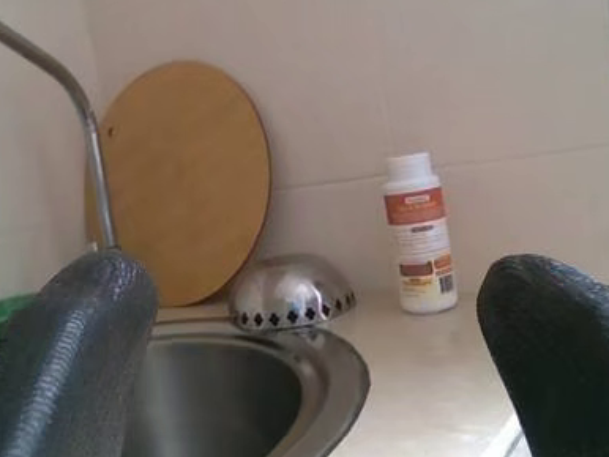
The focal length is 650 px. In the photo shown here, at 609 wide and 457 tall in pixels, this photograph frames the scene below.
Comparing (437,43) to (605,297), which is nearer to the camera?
(605,297)

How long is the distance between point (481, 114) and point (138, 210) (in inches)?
15.91

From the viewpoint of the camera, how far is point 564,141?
512 millimetres

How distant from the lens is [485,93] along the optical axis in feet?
1.77

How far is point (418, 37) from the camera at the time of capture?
1.859 ft

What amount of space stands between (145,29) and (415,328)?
51.0cm

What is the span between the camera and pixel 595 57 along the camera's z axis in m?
0.49

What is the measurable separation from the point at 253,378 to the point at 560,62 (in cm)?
35.3

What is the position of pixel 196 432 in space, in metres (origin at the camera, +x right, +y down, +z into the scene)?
(-0.095, 0.178, 0.561)

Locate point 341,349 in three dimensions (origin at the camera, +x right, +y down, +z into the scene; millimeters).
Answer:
(27, 90, 483)

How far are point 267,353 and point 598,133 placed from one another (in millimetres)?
311

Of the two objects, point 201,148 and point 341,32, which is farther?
point 201,148

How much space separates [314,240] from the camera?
66.1 centimetres

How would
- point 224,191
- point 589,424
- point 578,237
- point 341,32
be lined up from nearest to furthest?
point 589,424, point 578,237, point 341,32, point 224,191

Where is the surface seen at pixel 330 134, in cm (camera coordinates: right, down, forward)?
(2.5, -9.3, 63.6)

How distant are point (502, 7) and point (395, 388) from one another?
1.065 feet

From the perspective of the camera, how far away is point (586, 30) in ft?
1.61

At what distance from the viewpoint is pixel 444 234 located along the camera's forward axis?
529 mm

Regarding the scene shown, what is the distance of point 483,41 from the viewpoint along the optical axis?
1.757ft

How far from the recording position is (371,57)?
0.60 metres

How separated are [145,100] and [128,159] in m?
0.07

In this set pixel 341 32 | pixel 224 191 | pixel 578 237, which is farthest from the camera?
pixel 224 191

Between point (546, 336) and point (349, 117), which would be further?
point (349, 117)
